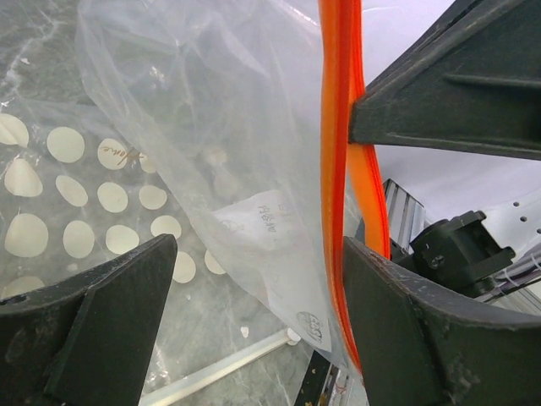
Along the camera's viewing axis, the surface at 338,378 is 33.4 cm out.
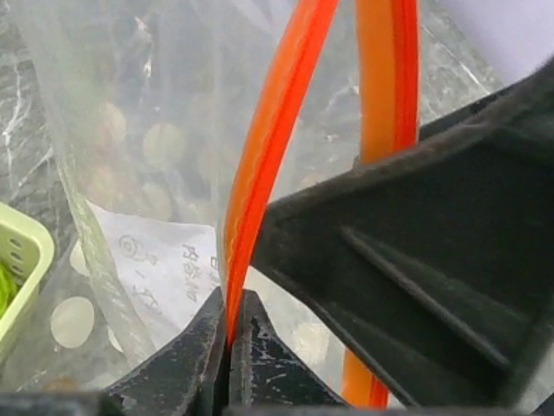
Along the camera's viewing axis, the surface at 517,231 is 10.0 cm out.
